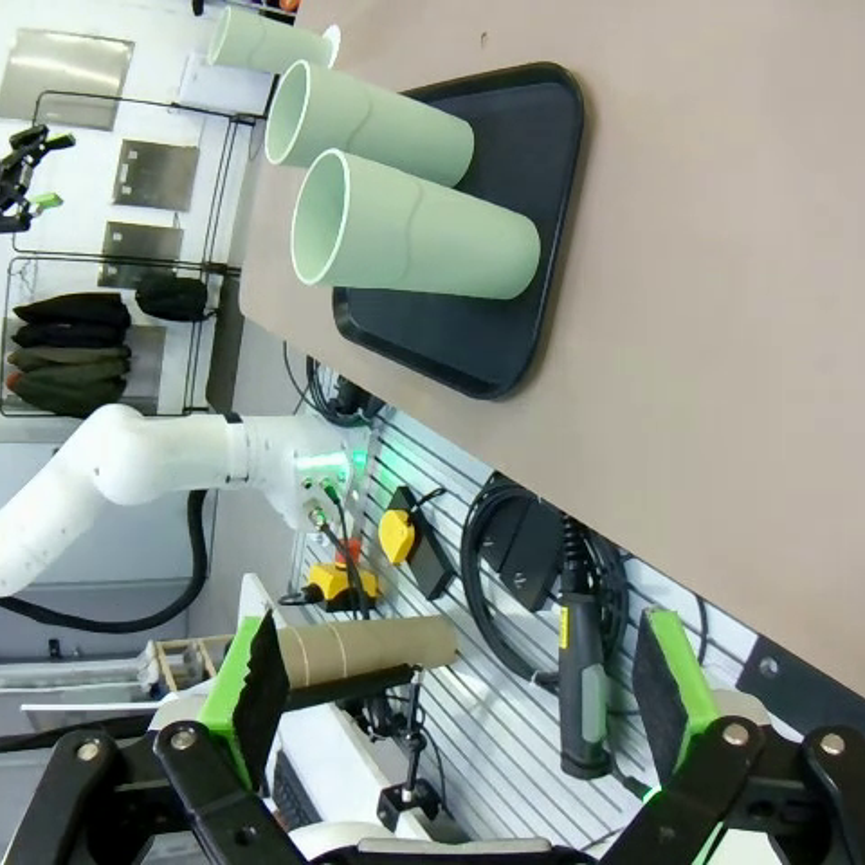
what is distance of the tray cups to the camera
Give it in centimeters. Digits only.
37.9
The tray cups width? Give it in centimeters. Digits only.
7.5
